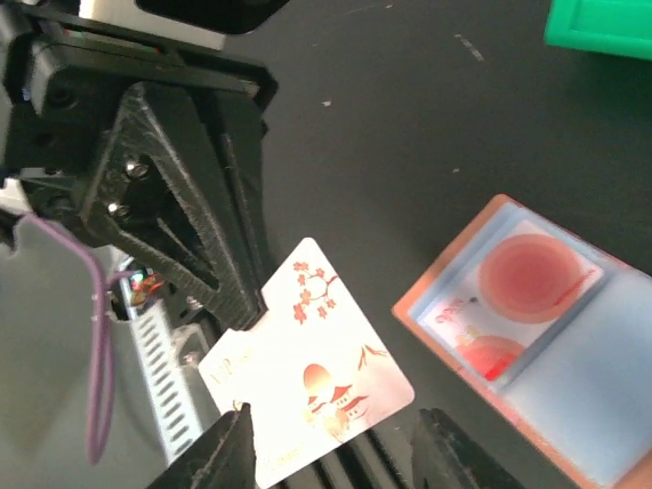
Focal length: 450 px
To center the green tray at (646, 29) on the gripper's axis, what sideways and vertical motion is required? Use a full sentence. The gripper should go 17.5 centimetres to the right and 8.7 centimetres up.
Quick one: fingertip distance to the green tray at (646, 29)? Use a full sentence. Distance from the claw tips to the green tray at (646, 29) is estimated at 28.9 centimetres.
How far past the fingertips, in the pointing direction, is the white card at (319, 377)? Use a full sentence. Counting only the direction the gripper points, the white card at (319, 377) is ahead of the jaw tips by 3.3 centimetres.
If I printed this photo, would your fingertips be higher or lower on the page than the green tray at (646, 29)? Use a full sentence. In the photo, the fingertips appear lower than the green tray at (646, 29).
